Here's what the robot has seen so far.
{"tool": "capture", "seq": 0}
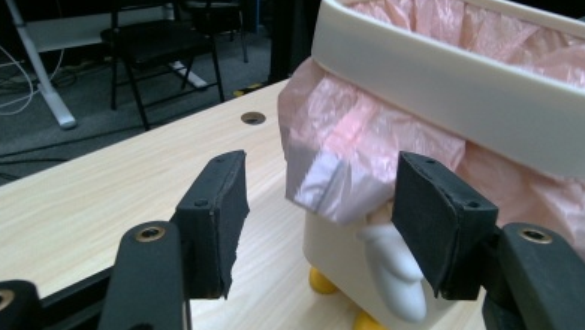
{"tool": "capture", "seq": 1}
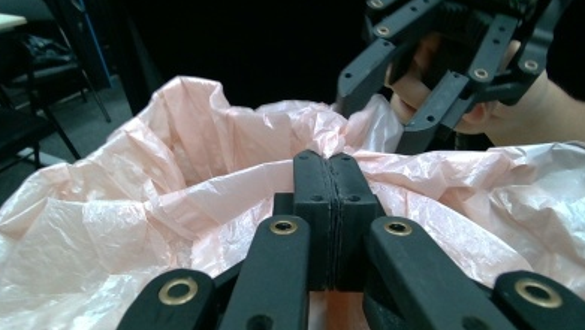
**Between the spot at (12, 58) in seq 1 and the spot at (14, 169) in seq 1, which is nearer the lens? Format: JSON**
{"value": "spot at (12, 58) in seq 1"}

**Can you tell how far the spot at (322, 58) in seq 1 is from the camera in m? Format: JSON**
{"value_m": 1.21}

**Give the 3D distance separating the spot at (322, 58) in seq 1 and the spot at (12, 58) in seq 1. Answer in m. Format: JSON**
{"value_m": 1.10}

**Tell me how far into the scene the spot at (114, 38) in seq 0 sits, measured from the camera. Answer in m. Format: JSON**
{"value_m": 1.36}

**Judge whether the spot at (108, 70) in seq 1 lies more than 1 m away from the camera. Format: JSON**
{"value": true}

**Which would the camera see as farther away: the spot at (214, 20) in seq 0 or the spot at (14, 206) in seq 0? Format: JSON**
{"value": "spot at (214, 20) in seq 0"}

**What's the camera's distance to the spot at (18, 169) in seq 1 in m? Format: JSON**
{"value_m": 1.73}

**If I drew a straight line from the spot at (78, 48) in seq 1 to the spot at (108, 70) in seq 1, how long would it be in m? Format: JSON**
{"value_m": 0.27}

